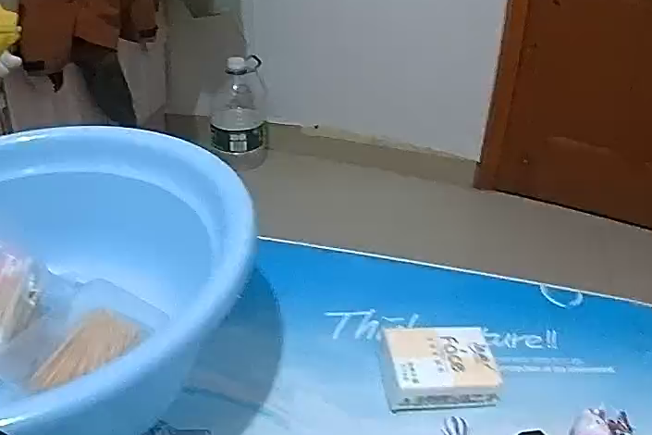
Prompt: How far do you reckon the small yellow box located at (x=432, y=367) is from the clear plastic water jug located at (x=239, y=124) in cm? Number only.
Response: 140.2

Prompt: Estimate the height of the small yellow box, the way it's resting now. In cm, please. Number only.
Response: 2.4

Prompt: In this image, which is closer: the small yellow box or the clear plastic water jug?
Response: small yellow box

